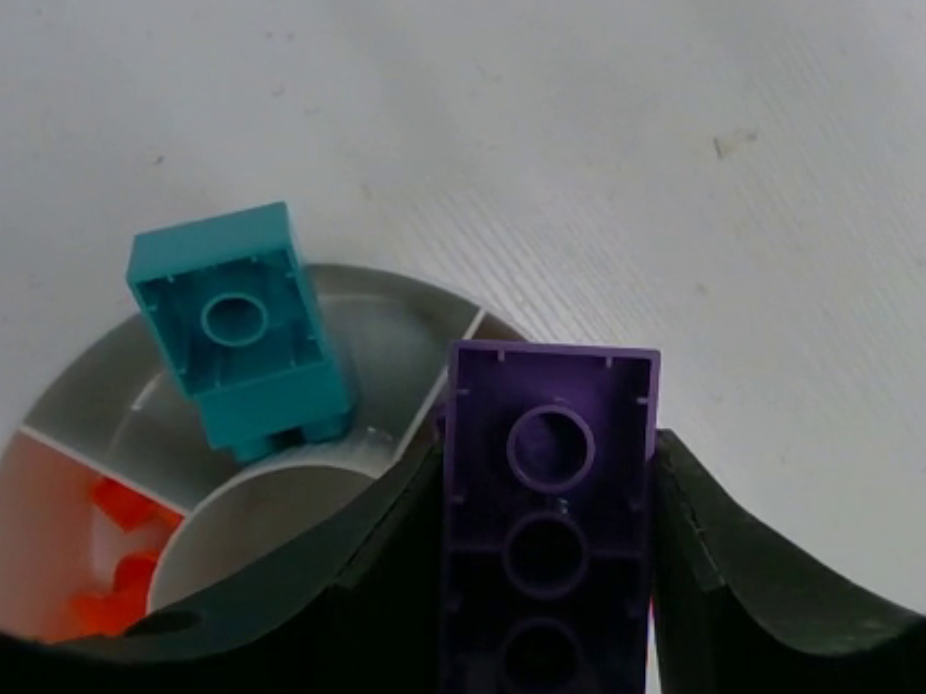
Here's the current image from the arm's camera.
For alignment with the teal square plastic brick at (240, 329), the direction of travel is left.
The gripper's remaining advance to be level with the teal square plastic brick at (240, 329) is 3.5 centimeters.
From the viewpoint of this photo, the purple rectangular plastic brick at (544, 560) is 12.8 centimeters away.
